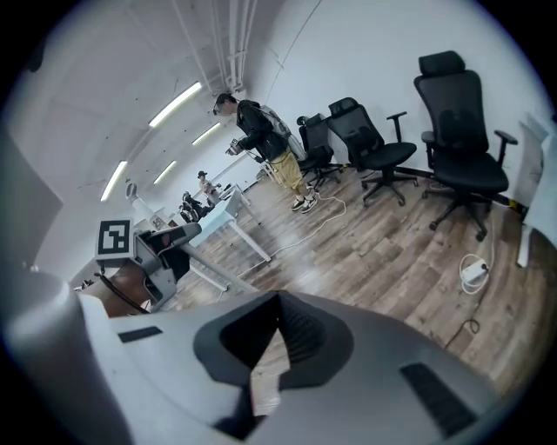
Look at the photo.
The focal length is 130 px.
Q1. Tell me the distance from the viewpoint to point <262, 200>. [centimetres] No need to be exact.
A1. 353cm

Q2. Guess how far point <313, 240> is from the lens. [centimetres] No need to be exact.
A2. 134cm

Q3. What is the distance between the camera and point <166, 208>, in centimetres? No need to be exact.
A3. 492cm

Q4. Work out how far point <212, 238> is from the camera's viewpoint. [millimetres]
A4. 3604mm

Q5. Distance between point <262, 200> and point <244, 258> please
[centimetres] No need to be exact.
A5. 206cm

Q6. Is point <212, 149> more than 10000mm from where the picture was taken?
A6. Nope

